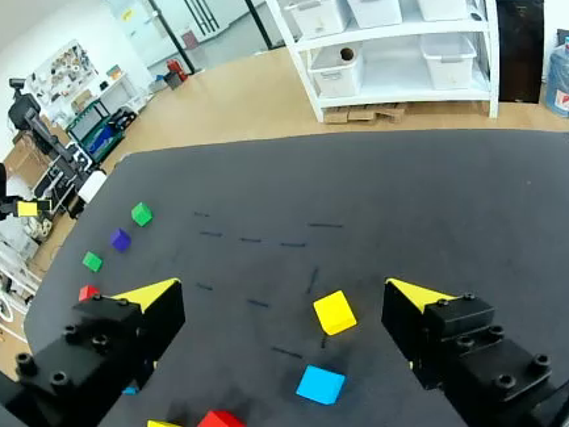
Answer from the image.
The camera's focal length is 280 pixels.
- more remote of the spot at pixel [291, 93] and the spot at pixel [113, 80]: the spot at pixel [113, 80]
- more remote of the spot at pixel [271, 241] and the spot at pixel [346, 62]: the spot at pixel [346, 62]
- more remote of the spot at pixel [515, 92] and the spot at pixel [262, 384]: the spot at pixel [515, 92]
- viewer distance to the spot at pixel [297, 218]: 37.2 cm
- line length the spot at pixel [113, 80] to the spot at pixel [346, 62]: 412.0 cm
